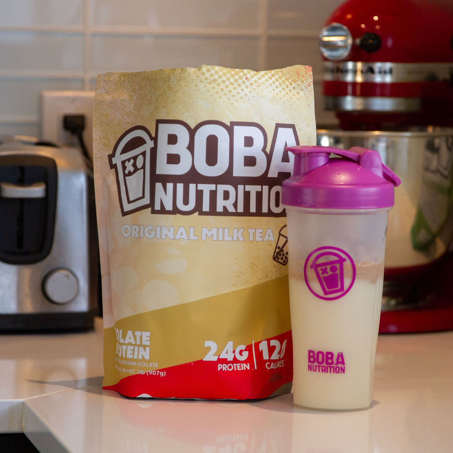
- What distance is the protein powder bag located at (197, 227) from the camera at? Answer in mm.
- 800 mm.
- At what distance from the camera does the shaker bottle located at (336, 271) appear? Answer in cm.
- 76 cm.
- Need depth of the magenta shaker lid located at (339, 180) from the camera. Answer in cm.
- 75 cm.
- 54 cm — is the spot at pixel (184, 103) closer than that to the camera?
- No.
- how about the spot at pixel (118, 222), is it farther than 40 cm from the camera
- Yes.
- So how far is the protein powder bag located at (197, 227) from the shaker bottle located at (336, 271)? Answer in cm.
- 13 cm.
